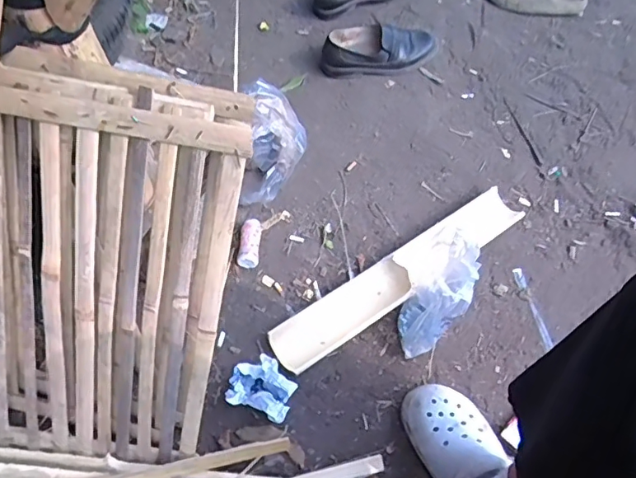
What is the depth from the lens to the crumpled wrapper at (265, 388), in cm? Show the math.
Edges: (232, 369), (292, 394)
True size across the view ≈ 9.8 cm
Size in pixels = √((292 − 232)² + (394 − 369)²) = 65 px
Focal length ≈ 520 px
Depth = focal length × true size / size in pixels = 520 × 9.8 / 65 = 78.4 cm
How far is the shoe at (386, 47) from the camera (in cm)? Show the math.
Edges: (321, 51), (437, 48)
True size across the view ≈ 27.0 cm
Size in pixels = √((437 − 321)² + (51 − 48)²) = 116 px
Depth = focal length × true size / size in pixels = 520 × 27.0 / 116 = 121.0 cm
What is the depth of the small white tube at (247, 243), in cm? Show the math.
Edges: (252, 218), (246, 269)
True size across the view ≈ 9.2 cm
Size in pixels = √((252 − 246)² + (269 − 218)²) = 51 px
Depth = focal length × true size / size in pixels = 520 × 9.2 / 51 = 93.8 cm
